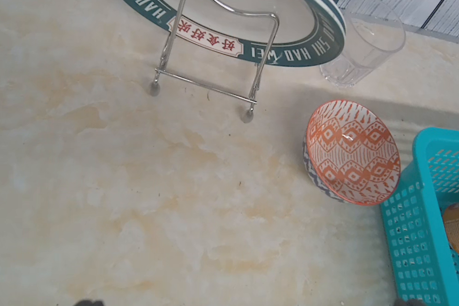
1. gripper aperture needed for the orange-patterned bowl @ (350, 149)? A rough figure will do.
roughly 11 cm
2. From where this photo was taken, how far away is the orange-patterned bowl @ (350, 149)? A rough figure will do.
Approximately 38 cm.
